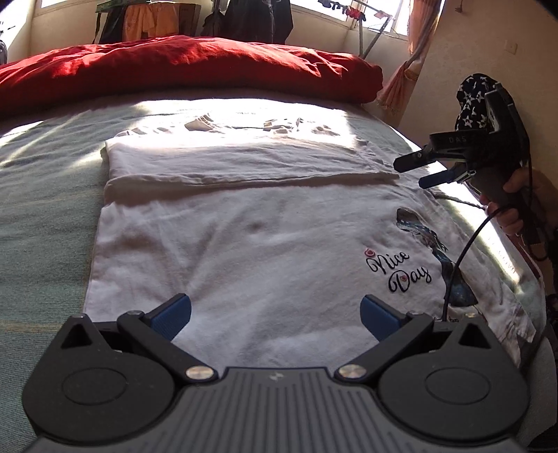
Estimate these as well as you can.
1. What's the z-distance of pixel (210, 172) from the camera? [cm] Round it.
27 centimeters
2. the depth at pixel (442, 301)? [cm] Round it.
21 centimeters
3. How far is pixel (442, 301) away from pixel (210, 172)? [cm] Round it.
28 centimeters
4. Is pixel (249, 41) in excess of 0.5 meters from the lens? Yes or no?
yes
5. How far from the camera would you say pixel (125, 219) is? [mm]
194 millimeters
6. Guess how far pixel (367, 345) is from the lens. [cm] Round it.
16 centimeters
